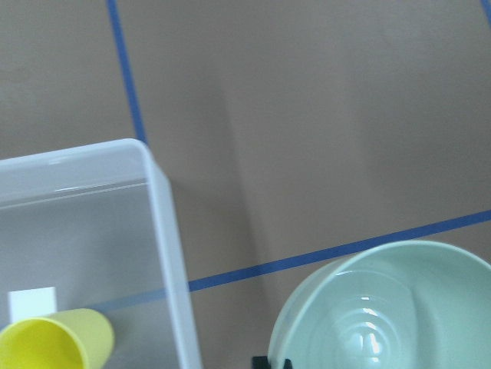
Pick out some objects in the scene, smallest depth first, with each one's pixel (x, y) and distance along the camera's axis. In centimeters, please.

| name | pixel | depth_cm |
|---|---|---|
| yellow cup | [82, 338] | 29.6 |
| clear plastic bin | [96, 224] | 35.6 |

